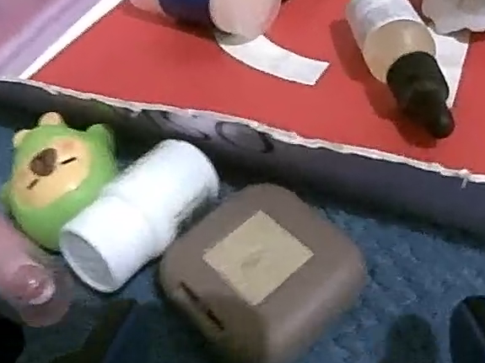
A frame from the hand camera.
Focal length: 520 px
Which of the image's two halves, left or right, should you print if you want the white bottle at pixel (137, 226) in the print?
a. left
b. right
a
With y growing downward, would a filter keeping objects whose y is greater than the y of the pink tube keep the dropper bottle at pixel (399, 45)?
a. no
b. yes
a
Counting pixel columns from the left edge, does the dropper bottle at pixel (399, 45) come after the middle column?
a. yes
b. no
a
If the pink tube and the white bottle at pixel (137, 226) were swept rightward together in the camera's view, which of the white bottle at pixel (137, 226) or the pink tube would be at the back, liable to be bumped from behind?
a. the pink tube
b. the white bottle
a
